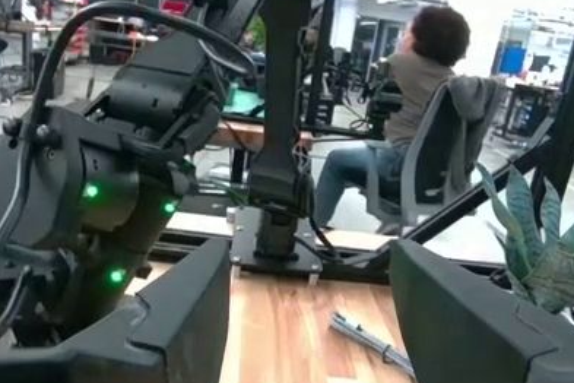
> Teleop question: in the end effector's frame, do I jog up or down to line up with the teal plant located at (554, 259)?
down
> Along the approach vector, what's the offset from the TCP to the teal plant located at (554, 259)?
roughly 29.3 centimetres
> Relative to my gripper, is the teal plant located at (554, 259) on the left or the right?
right
